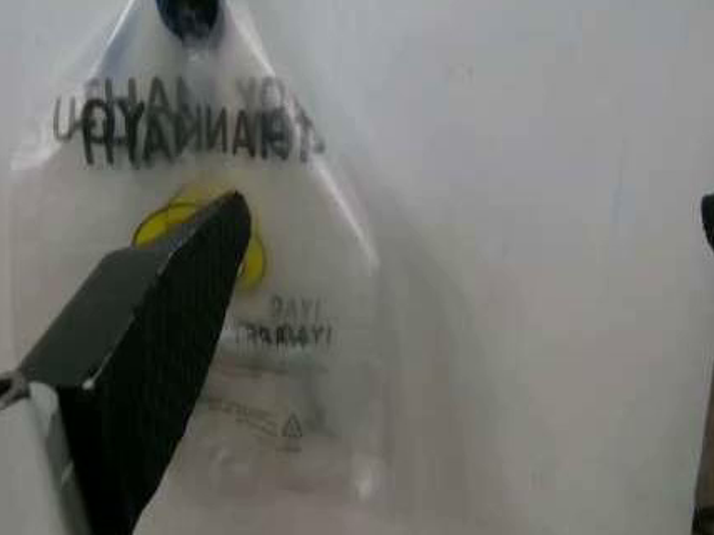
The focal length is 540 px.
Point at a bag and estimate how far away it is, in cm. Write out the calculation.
Location: (172, 114)
Opposite edges: (11, 162), (327, 154)
Apparent span = sqrt((327 - 11)**2 + (162 - 154)**2) = 316 px
Real span ~ 27.3 cm
Distance from the camera = focal length * real span / apparent span = 540 * 27.3 / 316 = 46.7 cm
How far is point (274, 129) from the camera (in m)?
0.457
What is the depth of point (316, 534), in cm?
60.2
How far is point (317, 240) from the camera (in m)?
0.470
